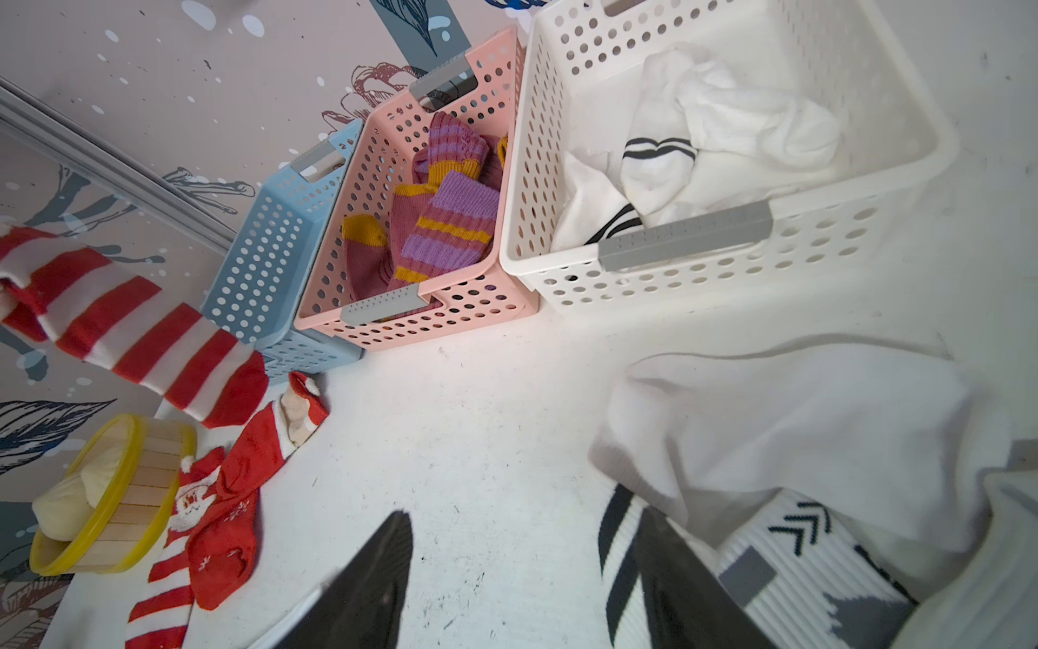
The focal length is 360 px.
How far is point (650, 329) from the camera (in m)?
0.254
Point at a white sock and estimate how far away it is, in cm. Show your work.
Location: (600, 214)
Endpoints: (567, 202), (637, 213)
Size in pixels = √((637 − 567)² + (213 − 202)²) = 71 px
Real size ≈ 5.5 cm
Depth = focal length × real size / size in pixels = 360 × 5.5 / 71 = 27.9 cm
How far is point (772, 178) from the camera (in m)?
0.259
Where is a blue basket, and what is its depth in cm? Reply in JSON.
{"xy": [264, 271], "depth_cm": 50.7}
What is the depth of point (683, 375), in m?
0.227
